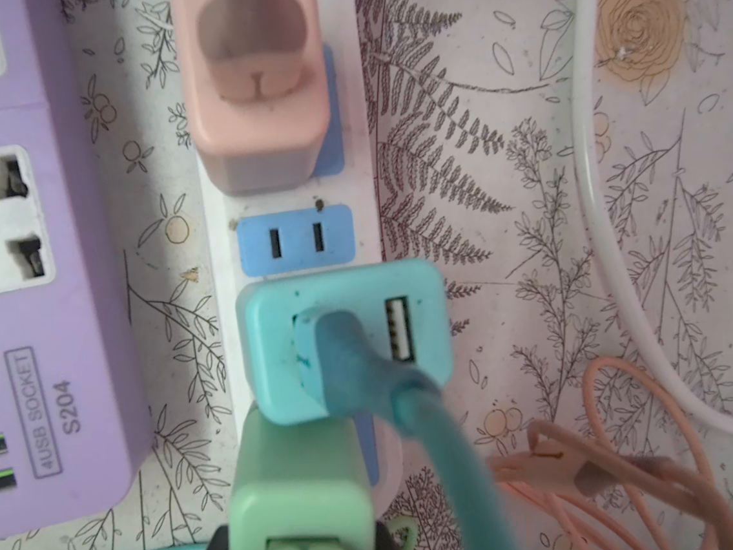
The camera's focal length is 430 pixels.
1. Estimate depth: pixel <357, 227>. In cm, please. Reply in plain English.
Around 12.8 cm.
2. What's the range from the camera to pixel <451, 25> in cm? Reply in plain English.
16.9 cm, roughly.
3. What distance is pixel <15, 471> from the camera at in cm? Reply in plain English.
The camera is 10.2 cm from pixel <15, 471>.
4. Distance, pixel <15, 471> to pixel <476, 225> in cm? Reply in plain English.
I'd say 16.7 cm.
